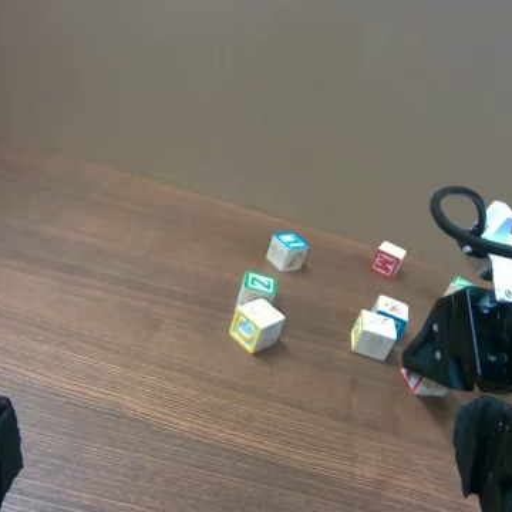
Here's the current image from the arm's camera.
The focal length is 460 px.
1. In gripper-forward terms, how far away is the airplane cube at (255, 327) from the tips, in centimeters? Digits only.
23.5
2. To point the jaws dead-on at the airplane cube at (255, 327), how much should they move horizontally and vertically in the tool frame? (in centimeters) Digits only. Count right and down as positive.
(0.8, 14.0)
